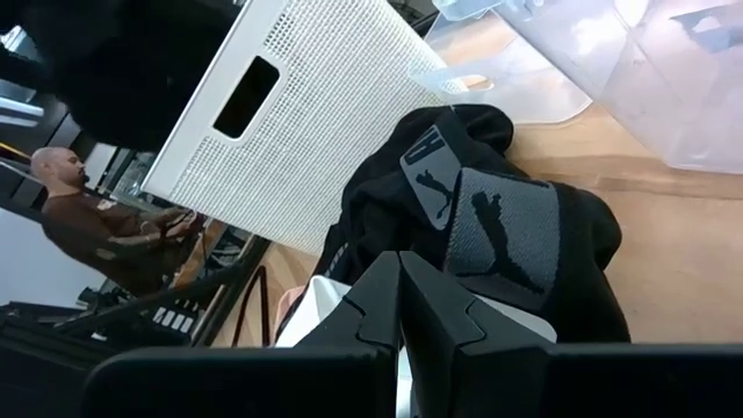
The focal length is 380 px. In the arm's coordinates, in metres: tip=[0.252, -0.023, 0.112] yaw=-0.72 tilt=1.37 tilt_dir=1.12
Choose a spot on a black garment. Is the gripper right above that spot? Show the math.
Black garment: pixel (488, 221)
Spot straight below the gripper: (634, 390)
Error right in the image ≈ 0.024 m (measured in the arm's xy plane; from this camera angle, the point appears left of the landing spot)
Error up in the image ≈ 0.009 m
Image right, in the arm's axes = (cos(yaw), sin(yaw)) = (cos(-0.72), sin(-0.72)) = (0.752, -0.659)
Image up, in the arm's axes = (-sin(yaw), cos(yaw)) = (0.659, 0.752)
Move = error right × image right + error up × image up = 0.024 × (0.752, -0.659) + 0.009 × (0.659, 0.752) = (0.024, -0.009) m
New position = tip + move = (0.252, -0.023) + (0.024, -0.009) = (0.276, -0.032) m
Distance to move = √(0.024² + (-0.009)²) = 0.026 m
Lined up (within 0.02 m)? 0.026 ≥ 0.02, so no
